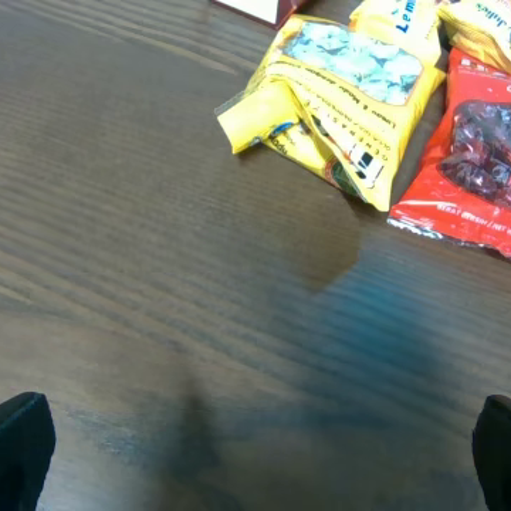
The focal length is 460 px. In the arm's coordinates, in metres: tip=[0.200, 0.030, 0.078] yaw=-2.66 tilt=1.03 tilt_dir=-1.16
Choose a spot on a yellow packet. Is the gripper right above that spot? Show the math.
Yellow packet: pixel (331, 104)
Spot straight below the gripper: (229, 475)
Offset right in the picture ≈ 0.040 m
Offset up in the picture ≈ 0.159 m
Picture right, in the arm's axes = (cos(yaw), sin(yaw)) = (cos(-2.66), sin(-2.66)) = (-0.886, -0.463)
Picture up, in the arm's axes = (-sin(yaw), cos(yaw)) = (0.463, -0.886)
Move = offset right * picture right + offset up * picture up = 0.040 * (-0.886, -0.463) + 0.159 * (0.463, -0.886) = (0.038, -0.159) m
Goal = tip + move = (0.200, 0.030) + (0.038, -0.159) = (0.238, -0.129) m
Length of the move = sqrt(0.038^2 + (-0.159)^2) = 0.163 m
Lined up (within 0.02 m)? 0.163 >= 0.02, so no
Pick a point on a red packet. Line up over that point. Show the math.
Red packet: pixel (507, 192)
Spot straight below the gripper: (229, 475)
Offset right in the picture ≈ 0.131 m
Offset up in the picture ≈ 0.127 m
Picture right, in the arm's axes = (cos(yaw), sin(yaw)) = (cos(-2.66), sin(-2.66)) = (-0.886, -0.463)
Picture up, in the arm's axes = (-sin(yaw), cos(yaw)) = (0.463, -0.886)
Move = offset right * picture right + offset up * picture up = 0.131 * (-0.886, -0.463) + 0.127 * (0.463, -0.886) = (-0.057, -0.173) m
Goal = tip + move = (0.200, 0.030) + (-0.057, -0.173) = (0.143, -0.143) m
Length of the move = sqrt((-0.057)^2 + (-0.173)^2) = 0.182 m
Lined up before the move (within 0.02 m)? 0.182 >= 0.02, so no
